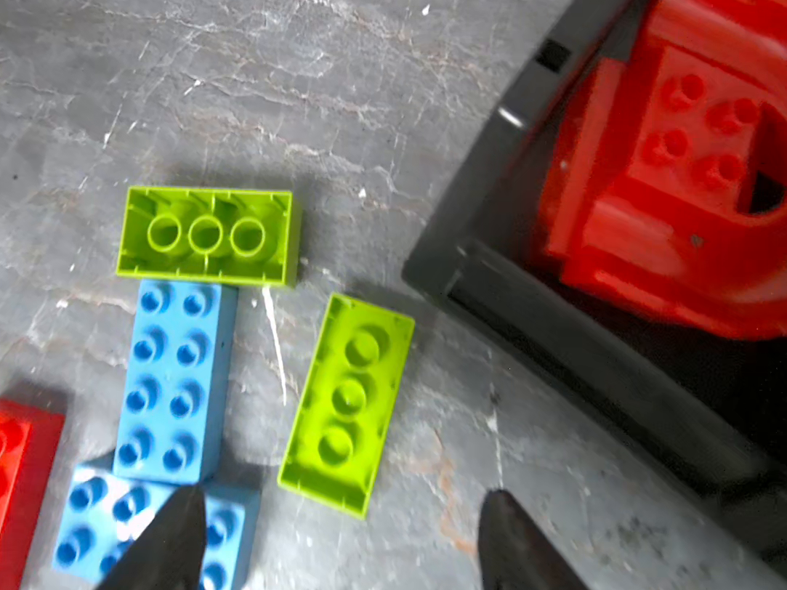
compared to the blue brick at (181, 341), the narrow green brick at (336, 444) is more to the right in this shot.
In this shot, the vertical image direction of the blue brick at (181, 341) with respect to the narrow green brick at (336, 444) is up.
